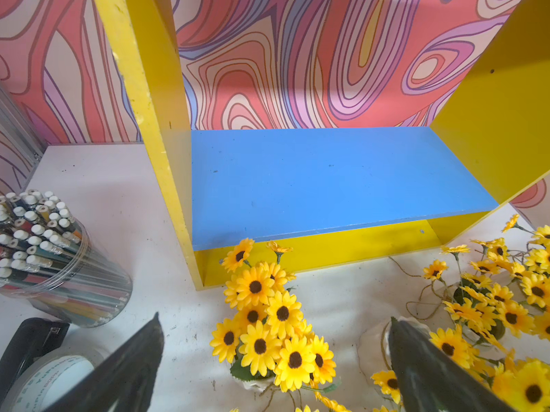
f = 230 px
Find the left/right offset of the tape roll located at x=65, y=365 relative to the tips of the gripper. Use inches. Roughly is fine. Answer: left: 10 inches
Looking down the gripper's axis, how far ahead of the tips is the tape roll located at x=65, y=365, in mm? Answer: 106 millimeters
